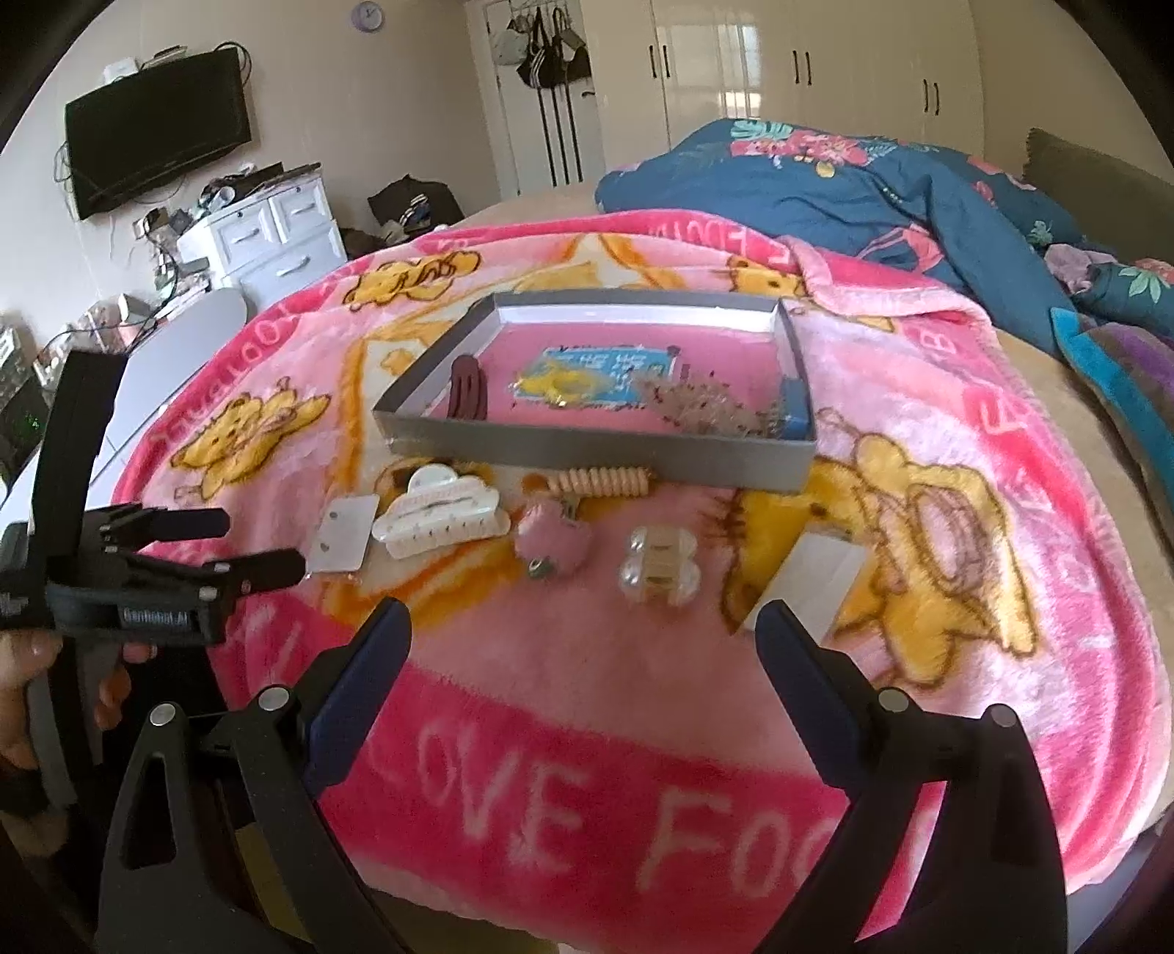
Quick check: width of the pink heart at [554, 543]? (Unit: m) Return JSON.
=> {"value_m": 0.038}
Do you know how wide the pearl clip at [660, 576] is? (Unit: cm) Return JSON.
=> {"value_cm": 3.5}
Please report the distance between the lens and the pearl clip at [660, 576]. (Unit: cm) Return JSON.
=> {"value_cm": 19.3}
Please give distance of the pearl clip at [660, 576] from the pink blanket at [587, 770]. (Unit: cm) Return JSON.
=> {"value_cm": 9.0}
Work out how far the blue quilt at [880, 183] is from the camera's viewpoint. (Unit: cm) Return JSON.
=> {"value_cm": 42.2}
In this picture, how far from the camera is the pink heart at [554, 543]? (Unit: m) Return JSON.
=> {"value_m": 0.218}
